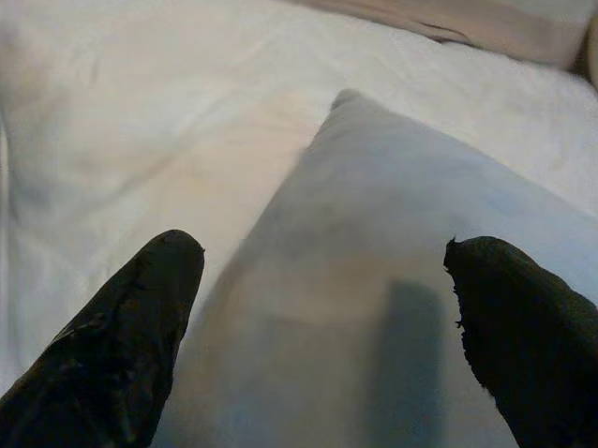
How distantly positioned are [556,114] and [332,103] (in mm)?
502

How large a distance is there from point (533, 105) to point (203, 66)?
1.843ft

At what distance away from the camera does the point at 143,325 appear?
6.8cm

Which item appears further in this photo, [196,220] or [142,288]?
[196,220]

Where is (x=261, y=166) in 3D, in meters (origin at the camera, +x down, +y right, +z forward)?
(-0.043, -0.028, 0.284)

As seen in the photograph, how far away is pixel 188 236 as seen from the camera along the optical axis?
0.341 ft

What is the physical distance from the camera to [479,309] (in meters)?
0.088

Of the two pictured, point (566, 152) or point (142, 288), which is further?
point (566, 152)

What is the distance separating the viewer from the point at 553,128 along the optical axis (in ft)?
2.009

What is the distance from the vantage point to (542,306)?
72mm

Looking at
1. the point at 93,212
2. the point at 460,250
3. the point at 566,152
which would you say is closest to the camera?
the point at 460,250

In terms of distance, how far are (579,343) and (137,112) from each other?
0.290 metres

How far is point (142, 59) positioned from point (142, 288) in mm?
290

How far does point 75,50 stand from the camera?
28.9 cm

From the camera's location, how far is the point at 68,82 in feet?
0.906

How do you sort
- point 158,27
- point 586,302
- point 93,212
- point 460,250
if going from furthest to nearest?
point 158,27 > point 93,212 > point 460,250 > point 586,302

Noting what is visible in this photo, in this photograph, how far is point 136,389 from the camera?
6.4 centimetres

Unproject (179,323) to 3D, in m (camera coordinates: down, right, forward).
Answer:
(0.022, -0.026, 0.085)

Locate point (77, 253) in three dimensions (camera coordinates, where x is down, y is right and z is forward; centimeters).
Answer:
(1.8, -13.4, 23.1)

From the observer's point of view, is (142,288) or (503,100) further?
(503,100)

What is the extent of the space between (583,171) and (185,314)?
2.193 feet

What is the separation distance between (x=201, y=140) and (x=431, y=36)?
492 mm

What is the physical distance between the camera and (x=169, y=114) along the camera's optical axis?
0.941 feet
